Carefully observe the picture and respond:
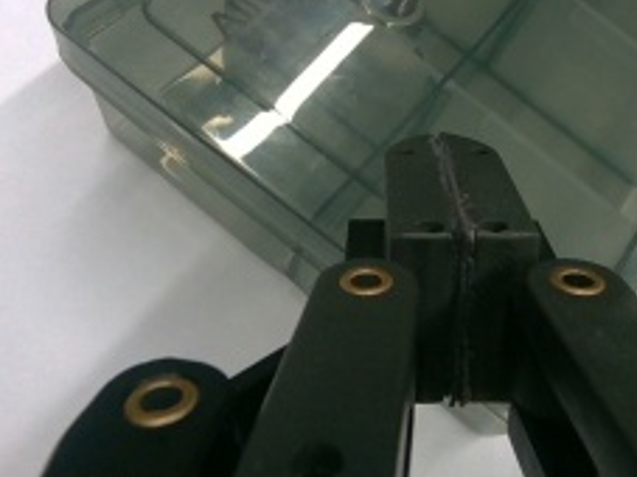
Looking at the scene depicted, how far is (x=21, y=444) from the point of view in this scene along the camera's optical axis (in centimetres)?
13.9

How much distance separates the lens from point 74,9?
0.13m

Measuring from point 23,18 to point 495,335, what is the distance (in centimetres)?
15.8

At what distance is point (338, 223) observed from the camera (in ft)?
0.42

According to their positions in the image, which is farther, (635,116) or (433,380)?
(635,116)

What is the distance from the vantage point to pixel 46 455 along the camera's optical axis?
13.8cm

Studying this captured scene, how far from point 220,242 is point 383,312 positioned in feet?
0.31

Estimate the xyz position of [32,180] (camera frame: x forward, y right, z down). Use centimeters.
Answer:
(15.9, -7.0, -1.4)

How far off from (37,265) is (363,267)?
101 millimetres

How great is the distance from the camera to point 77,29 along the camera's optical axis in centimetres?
12.8

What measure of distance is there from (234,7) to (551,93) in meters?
0.10

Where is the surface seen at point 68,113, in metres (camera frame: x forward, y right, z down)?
(0.167, -0.065, -0.033)

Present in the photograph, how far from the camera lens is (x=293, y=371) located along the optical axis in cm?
6.4

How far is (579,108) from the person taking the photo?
0.17m

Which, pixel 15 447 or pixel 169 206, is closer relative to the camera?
pixel 15 447

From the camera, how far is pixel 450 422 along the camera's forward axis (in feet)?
0.50

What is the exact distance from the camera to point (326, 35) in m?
0.15

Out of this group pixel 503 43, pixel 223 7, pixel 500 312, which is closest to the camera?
pixel 500 312

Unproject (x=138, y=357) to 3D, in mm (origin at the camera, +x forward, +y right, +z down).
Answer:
(148, -41, 27)

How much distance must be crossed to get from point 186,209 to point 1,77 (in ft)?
0.20

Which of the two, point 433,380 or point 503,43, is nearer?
point 433,380

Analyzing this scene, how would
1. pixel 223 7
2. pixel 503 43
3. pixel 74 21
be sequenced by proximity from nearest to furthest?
pixel 74 21, pixel 223 7, pixel 503 43

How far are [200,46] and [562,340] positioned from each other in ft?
0.35
